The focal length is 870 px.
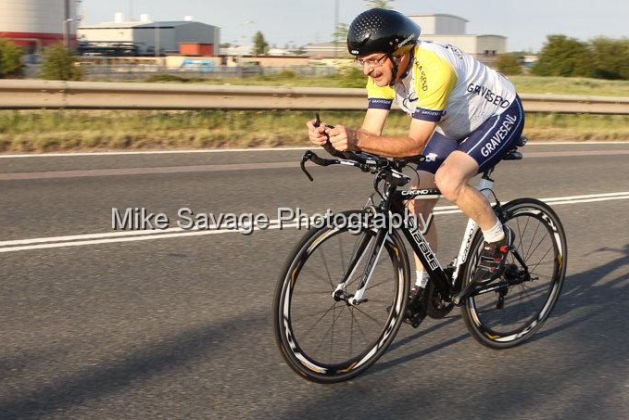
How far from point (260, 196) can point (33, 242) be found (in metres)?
2.94

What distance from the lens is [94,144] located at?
12164 millimetres

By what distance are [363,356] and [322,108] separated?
35.5 ft

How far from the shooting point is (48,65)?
3073 centimetres

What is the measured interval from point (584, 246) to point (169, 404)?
486 cm

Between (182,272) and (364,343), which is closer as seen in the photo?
(364,343)

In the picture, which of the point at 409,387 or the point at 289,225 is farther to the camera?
the point at 289,225

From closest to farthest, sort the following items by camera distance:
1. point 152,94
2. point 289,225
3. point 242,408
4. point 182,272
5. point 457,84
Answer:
point 242,408, point 457,84, point 182,272, point 289,225, point 152,94

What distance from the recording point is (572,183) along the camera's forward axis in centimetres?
1115

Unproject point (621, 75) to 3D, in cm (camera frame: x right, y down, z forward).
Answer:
(2271, -996, 6580)

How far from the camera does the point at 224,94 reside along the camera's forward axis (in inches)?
556

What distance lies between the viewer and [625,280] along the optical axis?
6719 millimetres

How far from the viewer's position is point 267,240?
733 cm

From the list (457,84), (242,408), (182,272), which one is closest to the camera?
(242,408)

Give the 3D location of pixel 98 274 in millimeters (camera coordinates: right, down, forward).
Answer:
(-1512, 454, 6019)

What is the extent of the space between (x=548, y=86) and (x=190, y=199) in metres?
40.4

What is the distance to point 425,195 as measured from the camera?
4.81 meters

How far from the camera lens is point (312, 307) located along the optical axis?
14.5 feet

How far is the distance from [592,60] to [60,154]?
200ft

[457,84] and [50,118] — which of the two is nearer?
[457,84]

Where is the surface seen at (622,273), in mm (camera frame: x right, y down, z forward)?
(2403, 500, 6901)

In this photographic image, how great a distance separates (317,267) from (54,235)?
11.4ft

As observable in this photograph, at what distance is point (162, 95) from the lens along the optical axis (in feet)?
44.3
